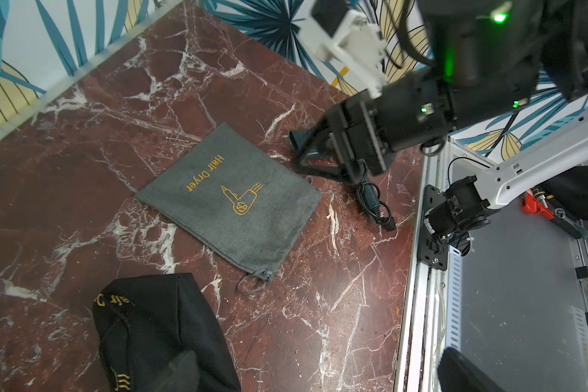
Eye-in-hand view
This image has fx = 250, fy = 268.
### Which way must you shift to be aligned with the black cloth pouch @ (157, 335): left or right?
Left

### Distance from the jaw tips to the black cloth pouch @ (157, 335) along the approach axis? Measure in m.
Approx. 0.127 meters

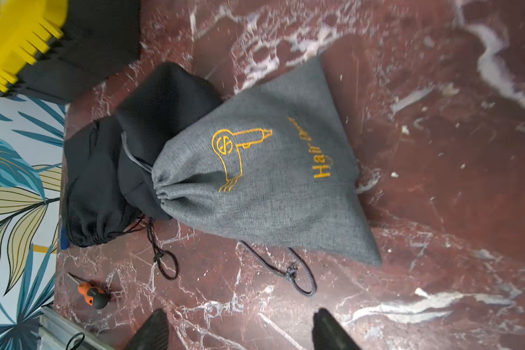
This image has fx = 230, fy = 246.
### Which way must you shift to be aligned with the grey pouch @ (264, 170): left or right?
Right

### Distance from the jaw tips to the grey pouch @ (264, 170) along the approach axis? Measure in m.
Approx. 0.131 meters

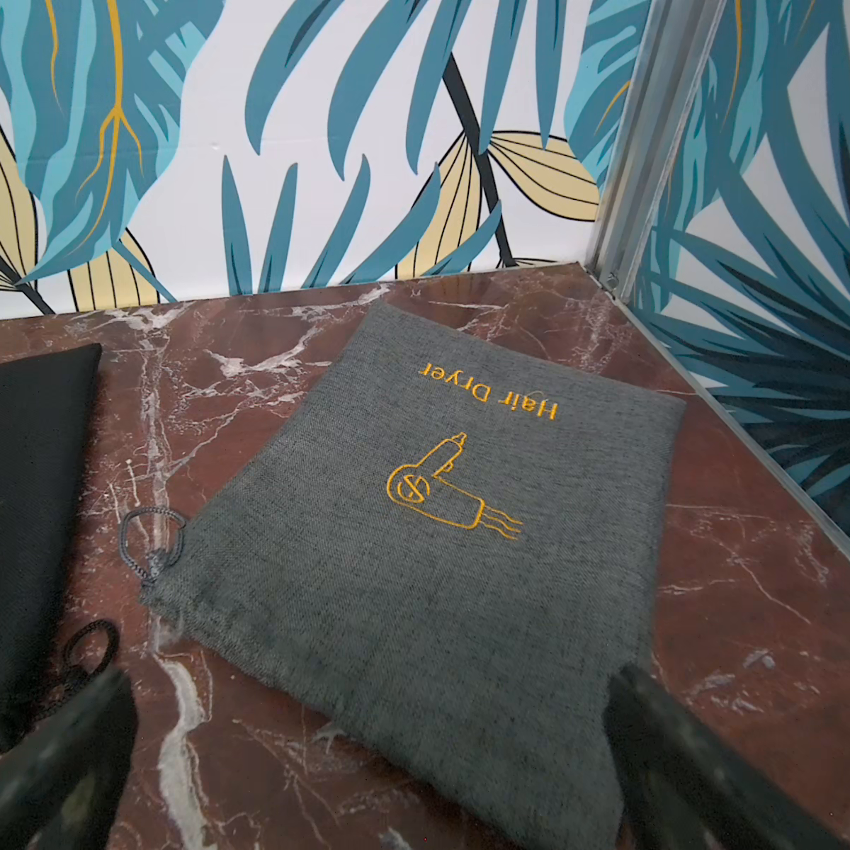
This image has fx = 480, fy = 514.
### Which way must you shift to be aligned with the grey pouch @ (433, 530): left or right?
Right

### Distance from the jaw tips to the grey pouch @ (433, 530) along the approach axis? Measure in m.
Approx. 0.128 meters

